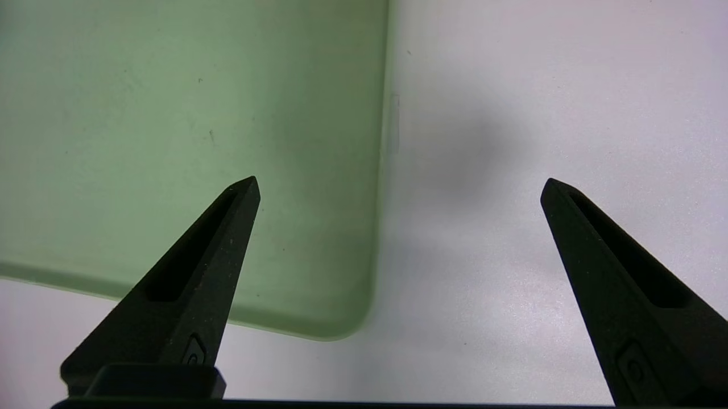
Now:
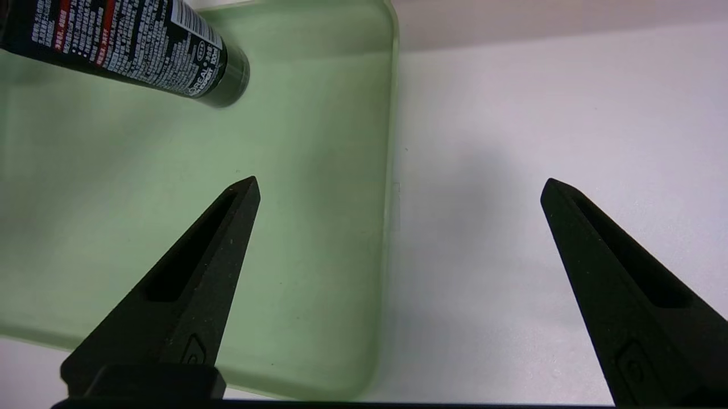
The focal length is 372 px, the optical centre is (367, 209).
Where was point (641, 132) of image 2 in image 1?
[705, 38]
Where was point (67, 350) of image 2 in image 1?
[30, 280]
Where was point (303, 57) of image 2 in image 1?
out of view
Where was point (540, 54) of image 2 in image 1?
out of view
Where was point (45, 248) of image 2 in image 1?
out of view
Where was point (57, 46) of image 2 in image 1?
out of view
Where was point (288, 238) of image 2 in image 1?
[267, 161]
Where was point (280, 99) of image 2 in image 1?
out of view
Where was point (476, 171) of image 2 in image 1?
[494, 85]
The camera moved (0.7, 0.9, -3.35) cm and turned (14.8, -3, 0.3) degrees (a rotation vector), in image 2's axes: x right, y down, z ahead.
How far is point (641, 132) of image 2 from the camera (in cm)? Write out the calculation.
In image 1: (705, 38)
Lens distortion: small
Without the rotation = (705, 38) rotated by (-14.8, 3, -0.3) degrees = (712, 137)
Shift in x = 712 - 641 = 71 px
Pixels from centre = 712 - 367 = 345 px
Depth = (focal length · move right - pixels from centre · move ahead) / shift = (372 · 0.7 - 345 · (-3.35)) / 71 = (260.4 - (-1155.75)) / 71 = 1416.15 / 71 = 19.9 cm
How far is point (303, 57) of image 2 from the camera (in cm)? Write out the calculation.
In image 1: out of view, so can't triangulate
Depth by eye ≈ 26.6 cm
